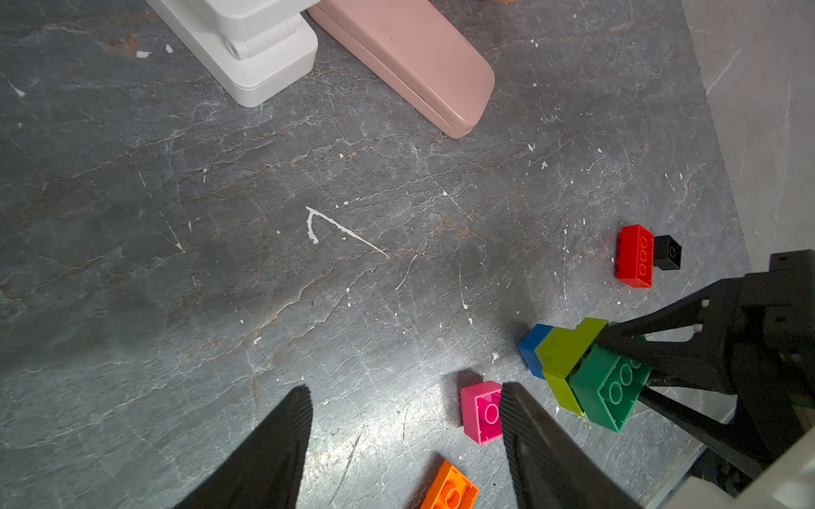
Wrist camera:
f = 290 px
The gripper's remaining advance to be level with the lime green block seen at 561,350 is 10 cm.
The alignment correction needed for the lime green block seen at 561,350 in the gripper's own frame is 12 cm to the right and 8 cm down.
